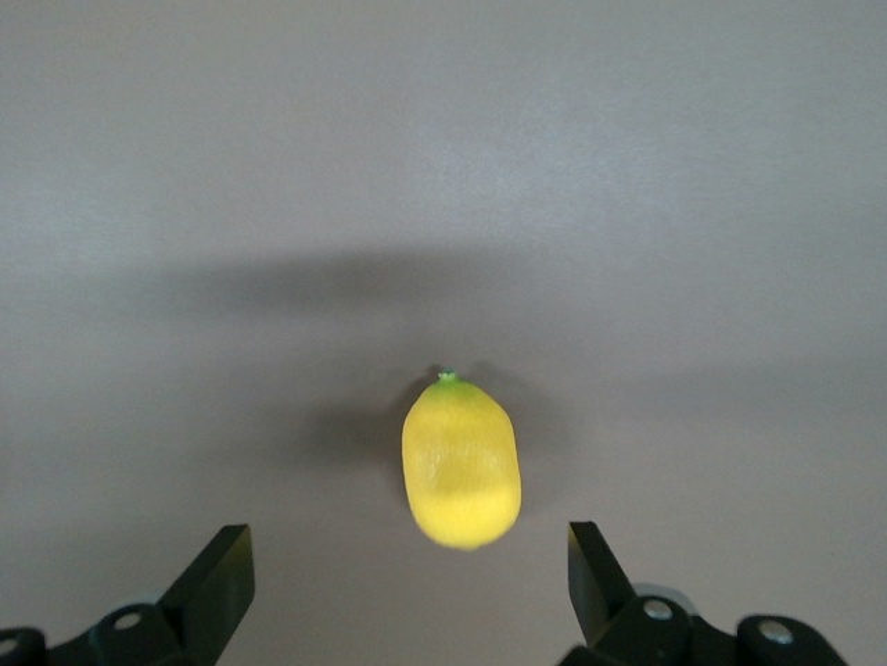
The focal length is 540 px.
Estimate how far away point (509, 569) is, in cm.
32.7
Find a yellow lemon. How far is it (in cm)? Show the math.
Position in the image: (462, 465)
Opposite edges: (449, 370), (471, 549)
Span in the image = √((471 − 449)² + (549 − 370)²) = 180 px
Real span ≈ 9.2 cm
Distance = focal length × real span ÷ span in the image = 540 × 9.2 ÷ 180 = 27.6 cm
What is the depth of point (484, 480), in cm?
26.0
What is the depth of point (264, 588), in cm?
33.4
